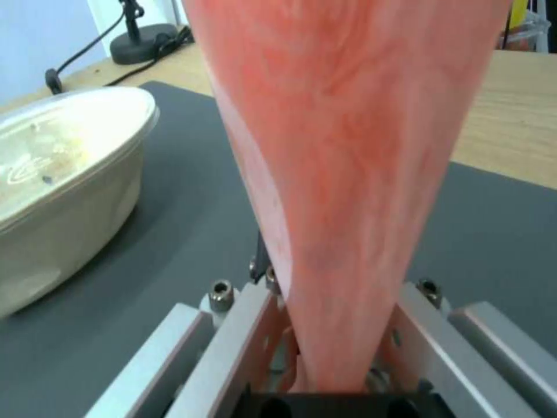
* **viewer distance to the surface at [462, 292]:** 0.174 metres
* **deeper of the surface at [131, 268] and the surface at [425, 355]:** the surface at [131, 268]
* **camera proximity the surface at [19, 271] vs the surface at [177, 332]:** the surface at [177, 332]
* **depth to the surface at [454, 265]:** 0.186 metres
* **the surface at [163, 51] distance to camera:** 0.562 metres
